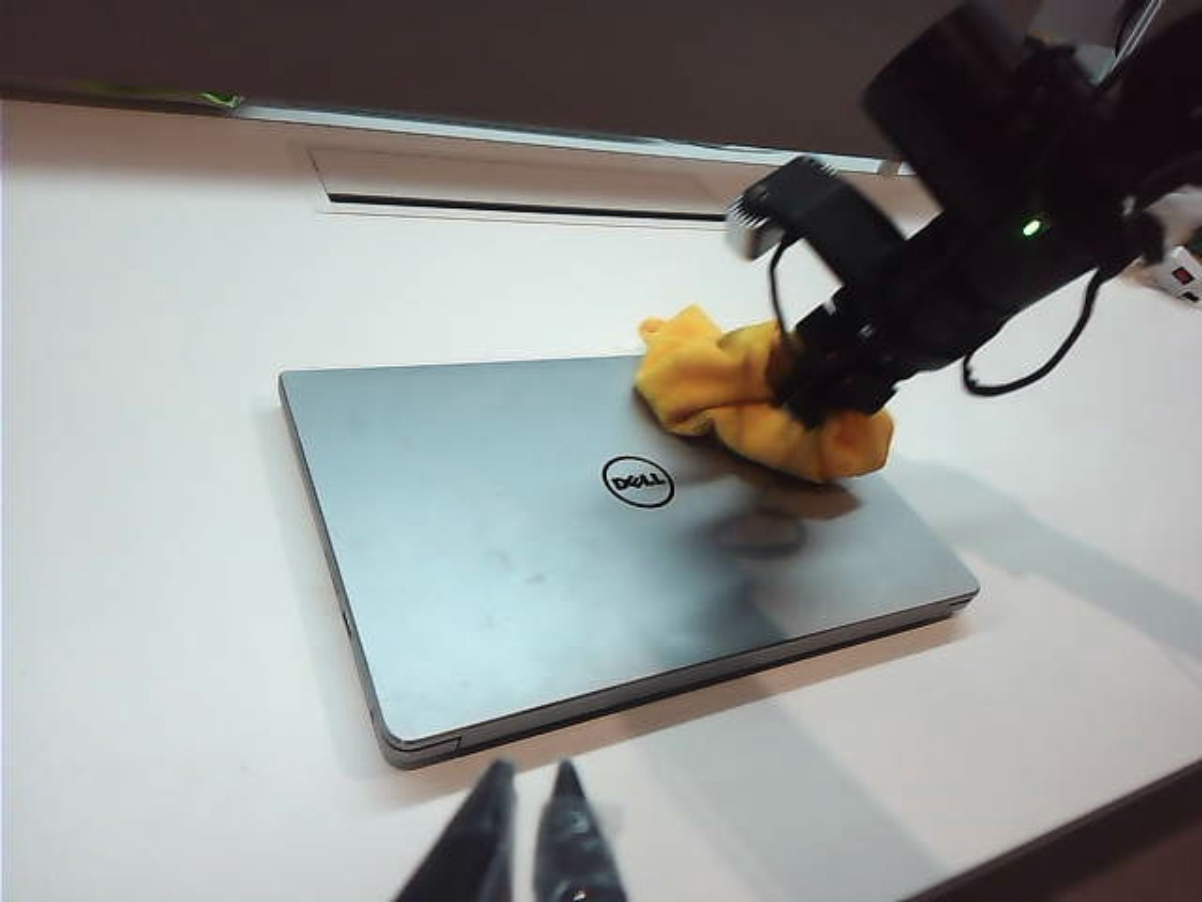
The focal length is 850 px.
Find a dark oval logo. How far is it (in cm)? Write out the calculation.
Pixel: (635, 480)
Opposite edges: (604, 470), (674, 493)
Size in pixels = √((674 − 604)² + (493 − 470)²) = 74 px
Physical size ≈ 3.9 cm
Depth = focal length × physical size / size in pixels = 850 × 3.9 / 74 = 44.8 cm
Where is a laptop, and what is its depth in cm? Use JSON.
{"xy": [553, 562], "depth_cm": 39.3}
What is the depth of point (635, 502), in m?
0.441
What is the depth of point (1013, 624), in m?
0.481
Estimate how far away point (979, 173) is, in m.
0.338
